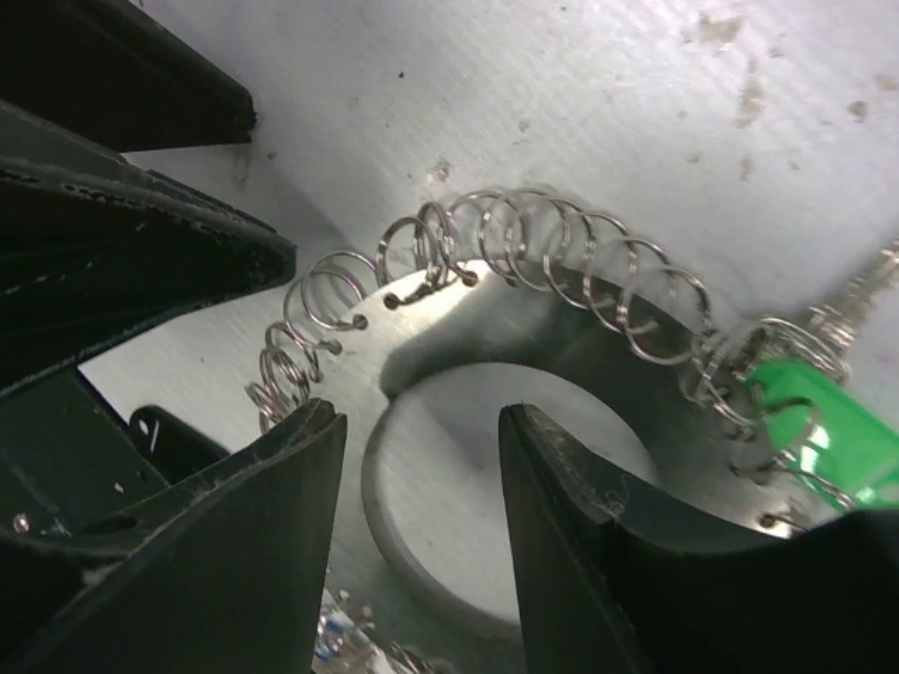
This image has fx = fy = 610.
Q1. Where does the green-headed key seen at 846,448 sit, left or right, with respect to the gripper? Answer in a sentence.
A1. To bring the tool in line with the green-headed key seen at 846,448, nudge it right.

